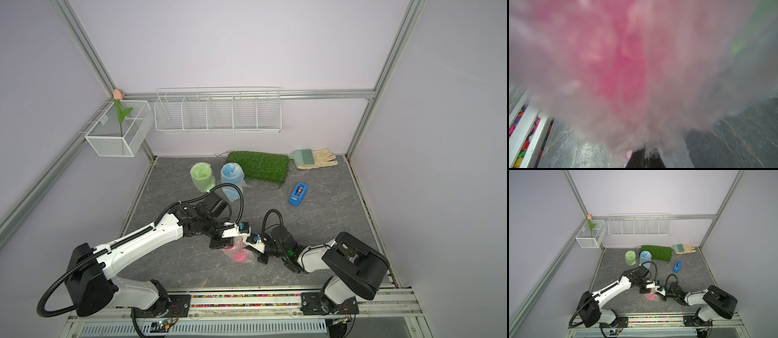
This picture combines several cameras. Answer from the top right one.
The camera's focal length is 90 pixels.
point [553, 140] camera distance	5 inches
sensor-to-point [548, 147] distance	5 inches
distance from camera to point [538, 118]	6 inches
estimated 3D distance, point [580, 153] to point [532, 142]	3 inches
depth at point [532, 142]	5 inches
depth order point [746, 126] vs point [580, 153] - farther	point [746, 126]
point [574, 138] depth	5 inches
